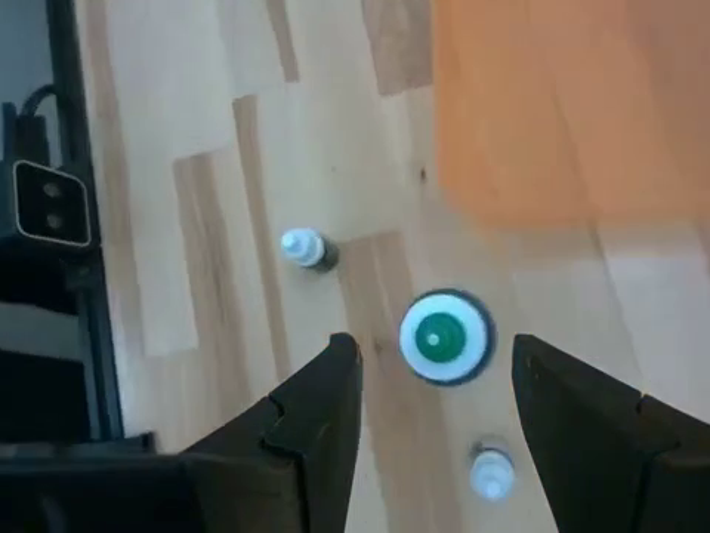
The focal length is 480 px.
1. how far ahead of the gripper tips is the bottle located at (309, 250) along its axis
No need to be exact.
0.12 m.
